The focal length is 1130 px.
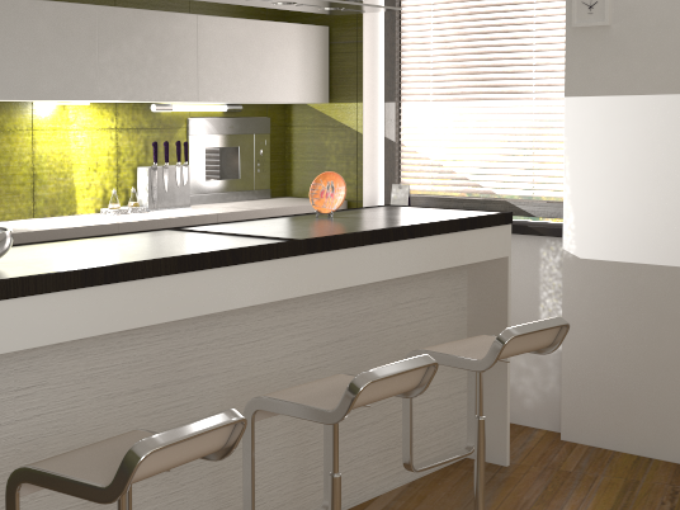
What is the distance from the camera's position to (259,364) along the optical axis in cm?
406

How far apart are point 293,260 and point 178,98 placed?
6.04 feet

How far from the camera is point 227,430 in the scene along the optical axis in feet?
9.00

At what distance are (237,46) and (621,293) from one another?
2224mm

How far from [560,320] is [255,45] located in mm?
2539

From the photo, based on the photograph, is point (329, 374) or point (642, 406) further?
point (642, 406)

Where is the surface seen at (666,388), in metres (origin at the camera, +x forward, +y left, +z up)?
(5.23, -1.46, -0.59)

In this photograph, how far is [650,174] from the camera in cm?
517

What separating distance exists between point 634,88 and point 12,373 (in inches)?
126

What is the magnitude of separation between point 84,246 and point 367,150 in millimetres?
2852

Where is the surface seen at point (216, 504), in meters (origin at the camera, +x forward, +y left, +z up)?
(3.93, 0.43, -0.86)

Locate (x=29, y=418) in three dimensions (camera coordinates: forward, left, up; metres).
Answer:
(3.25, 0.90, -0.48)

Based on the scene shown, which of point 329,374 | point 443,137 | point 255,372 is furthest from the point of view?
point 443,137

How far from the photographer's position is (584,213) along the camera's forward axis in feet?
17.7

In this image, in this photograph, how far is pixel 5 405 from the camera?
3178 mm

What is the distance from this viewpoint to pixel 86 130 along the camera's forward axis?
537cm

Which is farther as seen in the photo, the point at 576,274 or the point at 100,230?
the point at 576,274

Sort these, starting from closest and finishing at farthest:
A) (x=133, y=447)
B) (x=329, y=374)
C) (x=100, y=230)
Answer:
1. (x=133, y=447)
2. (x=329, y=374)
3. (x=100, y=230)

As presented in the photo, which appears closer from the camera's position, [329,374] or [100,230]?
[329,374]

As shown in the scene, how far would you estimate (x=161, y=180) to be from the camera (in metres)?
5.59

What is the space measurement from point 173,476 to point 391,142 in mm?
3025

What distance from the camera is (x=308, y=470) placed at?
433 centimetres

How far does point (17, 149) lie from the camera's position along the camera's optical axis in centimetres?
505
